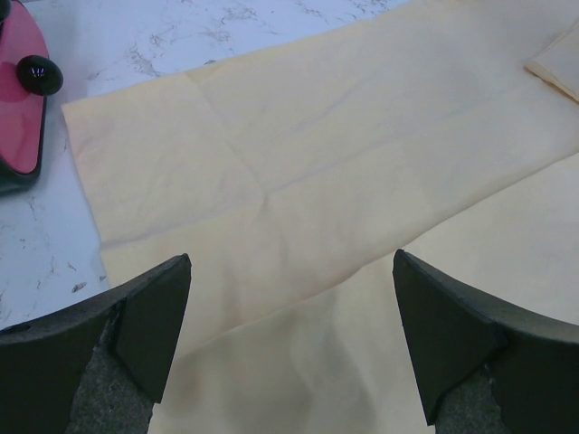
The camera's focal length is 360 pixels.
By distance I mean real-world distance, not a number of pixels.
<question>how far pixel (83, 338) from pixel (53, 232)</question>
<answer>210 mm</answer>
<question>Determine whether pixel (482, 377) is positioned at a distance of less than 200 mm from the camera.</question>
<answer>yes</answer>
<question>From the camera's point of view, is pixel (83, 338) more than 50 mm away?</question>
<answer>yes</answer>
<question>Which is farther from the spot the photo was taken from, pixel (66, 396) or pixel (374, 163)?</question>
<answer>pixel (374, 163)</answer>
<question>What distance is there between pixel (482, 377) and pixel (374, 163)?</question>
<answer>208 mm</answer>
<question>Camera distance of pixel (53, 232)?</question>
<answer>245 mm</answer>
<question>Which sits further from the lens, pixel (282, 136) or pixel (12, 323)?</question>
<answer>pixel (282, 136)</answer>
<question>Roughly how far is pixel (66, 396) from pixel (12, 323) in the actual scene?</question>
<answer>193 mm</answer>
